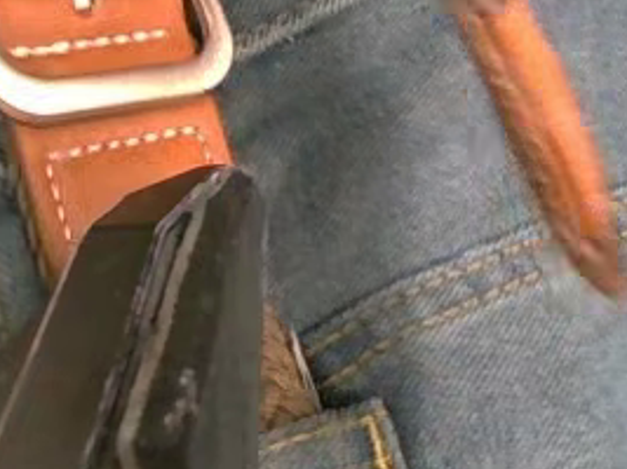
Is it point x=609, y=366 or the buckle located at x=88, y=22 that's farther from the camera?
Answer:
point x=609, y=366
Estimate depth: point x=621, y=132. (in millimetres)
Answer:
176 mm
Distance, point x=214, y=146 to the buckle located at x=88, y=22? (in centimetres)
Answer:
2.6 cm
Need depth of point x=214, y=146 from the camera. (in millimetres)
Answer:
141 mm
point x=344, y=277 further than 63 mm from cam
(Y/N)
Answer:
Y
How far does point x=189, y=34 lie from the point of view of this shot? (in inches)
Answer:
5.7 in
